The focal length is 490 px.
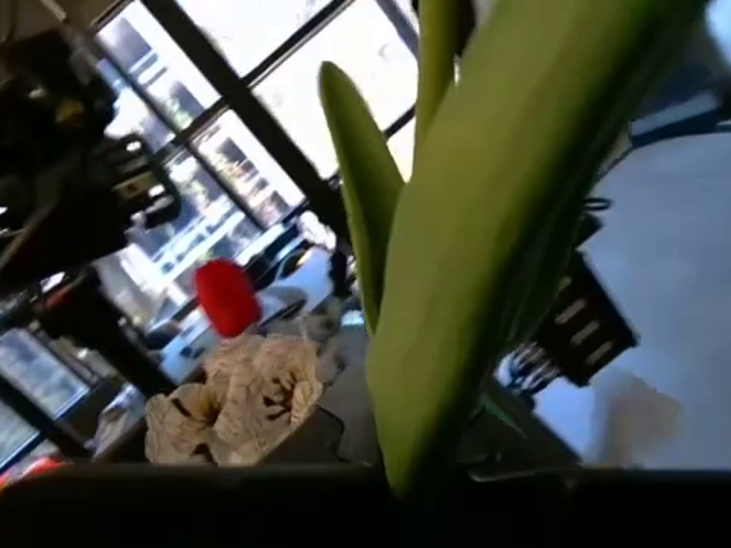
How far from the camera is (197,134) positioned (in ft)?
10.582

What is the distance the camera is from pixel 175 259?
316.2 cm

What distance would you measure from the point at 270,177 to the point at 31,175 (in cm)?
319.9

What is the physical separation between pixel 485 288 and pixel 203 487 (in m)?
0.040

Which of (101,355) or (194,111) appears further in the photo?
(194,111)

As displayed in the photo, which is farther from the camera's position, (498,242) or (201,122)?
(201,122)

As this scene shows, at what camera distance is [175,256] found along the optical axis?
3165 mm

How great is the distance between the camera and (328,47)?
3.326 metres

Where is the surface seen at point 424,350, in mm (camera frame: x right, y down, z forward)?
(8, 10, 65)

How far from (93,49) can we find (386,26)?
73.06 inches

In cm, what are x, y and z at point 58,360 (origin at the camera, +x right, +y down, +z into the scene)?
(-201.6, 56.6, 312.3)

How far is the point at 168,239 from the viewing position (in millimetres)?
3172

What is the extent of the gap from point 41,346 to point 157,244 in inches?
39.69

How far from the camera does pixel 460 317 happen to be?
63 millimetres

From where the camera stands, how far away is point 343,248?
681 millimetres

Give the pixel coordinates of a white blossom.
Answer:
[239, 398]

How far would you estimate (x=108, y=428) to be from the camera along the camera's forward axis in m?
1.171

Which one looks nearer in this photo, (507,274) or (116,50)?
(507,274)
